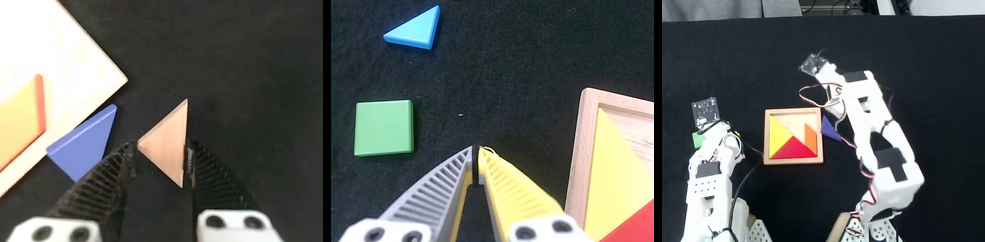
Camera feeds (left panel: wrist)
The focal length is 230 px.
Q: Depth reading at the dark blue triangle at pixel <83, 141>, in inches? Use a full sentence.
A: The distance between the camera and the dark blue triangle at pixel <83, 141> comes out to 5.7 in.
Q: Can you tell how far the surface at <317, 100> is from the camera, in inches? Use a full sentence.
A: The photo places the surface at <317, 100> at a depth of 6.7 in.
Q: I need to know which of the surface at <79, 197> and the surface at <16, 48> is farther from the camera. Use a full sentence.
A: In terms of distance to the camera, between the surface at <79, 197> and the surface at <16, 48> the larger belongs to the surface at <16, 48>.
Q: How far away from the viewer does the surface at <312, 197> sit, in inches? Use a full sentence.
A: The surface at <312, 197> lies at roughly 7.7 in from the camera.
